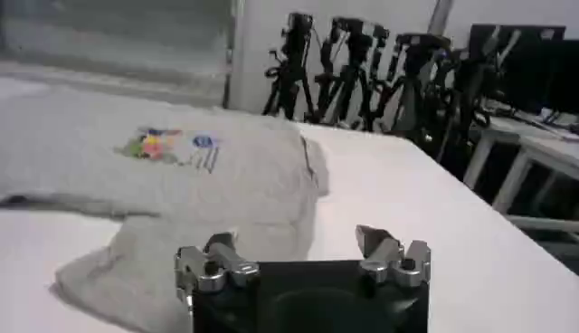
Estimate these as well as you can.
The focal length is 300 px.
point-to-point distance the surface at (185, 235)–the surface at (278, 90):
38.4 inches
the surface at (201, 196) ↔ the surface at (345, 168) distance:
8.7 inches
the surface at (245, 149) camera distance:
17.8 inches
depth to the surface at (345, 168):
17.9 inches
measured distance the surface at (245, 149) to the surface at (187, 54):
43.2 inches
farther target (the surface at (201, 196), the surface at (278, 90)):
the surface at (278, 90)
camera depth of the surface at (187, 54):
52.9 inches
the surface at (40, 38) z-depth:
49.7 inches
